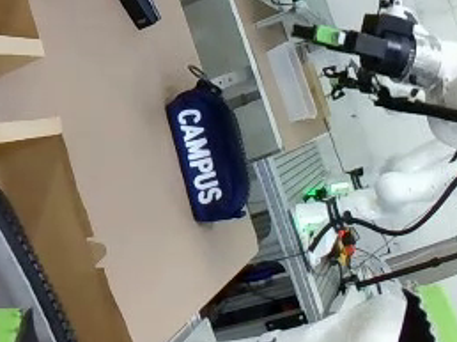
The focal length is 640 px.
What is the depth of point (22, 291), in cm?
43.6
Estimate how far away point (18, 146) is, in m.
0.567
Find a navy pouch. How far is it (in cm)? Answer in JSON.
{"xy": [202, 121], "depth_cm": 102.2}
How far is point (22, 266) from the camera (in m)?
0.438
